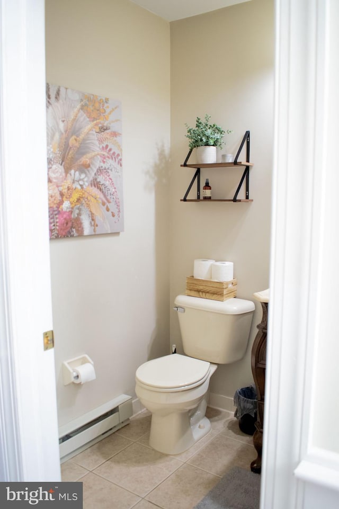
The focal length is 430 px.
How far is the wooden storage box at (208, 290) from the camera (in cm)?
270.3
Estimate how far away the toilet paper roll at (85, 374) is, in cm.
232.0
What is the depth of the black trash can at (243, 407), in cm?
260.0
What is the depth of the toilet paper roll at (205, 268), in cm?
276.0
